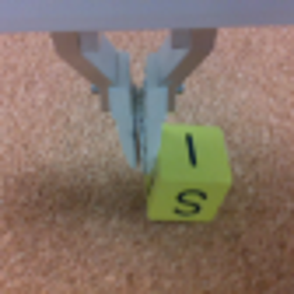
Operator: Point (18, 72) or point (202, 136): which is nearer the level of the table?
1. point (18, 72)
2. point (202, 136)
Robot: 1
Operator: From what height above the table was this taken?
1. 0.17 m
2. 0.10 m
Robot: 1
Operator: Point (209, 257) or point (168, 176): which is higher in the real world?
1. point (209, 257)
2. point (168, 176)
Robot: 2
